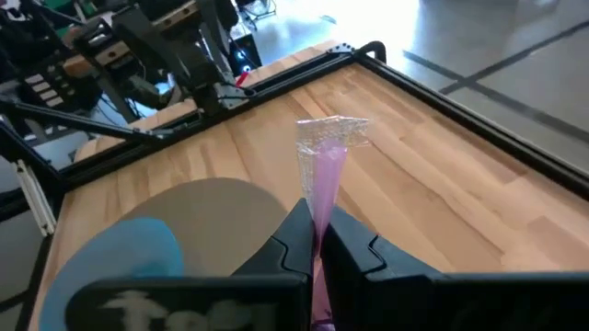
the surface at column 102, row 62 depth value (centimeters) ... 27.3
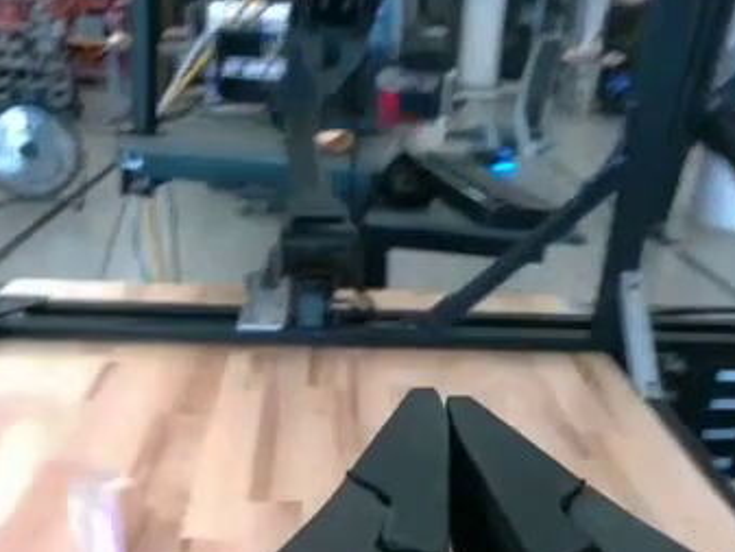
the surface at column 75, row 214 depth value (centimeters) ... 305.5
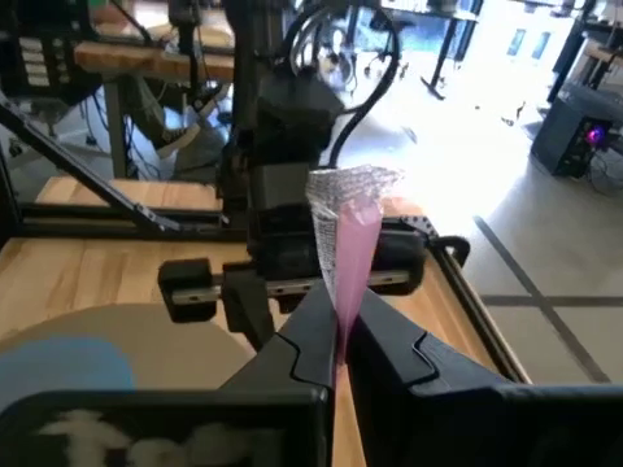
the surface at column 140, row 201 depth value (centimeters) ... 78.8
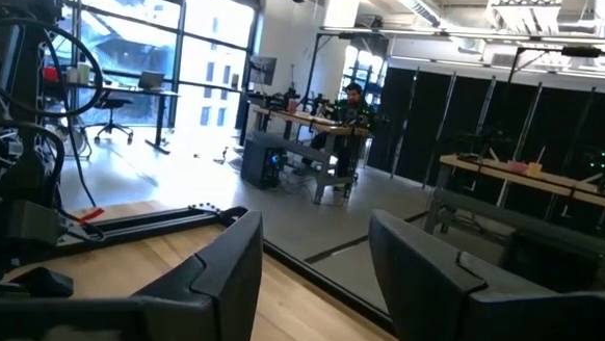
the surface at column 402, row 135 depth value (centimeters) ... 511.6
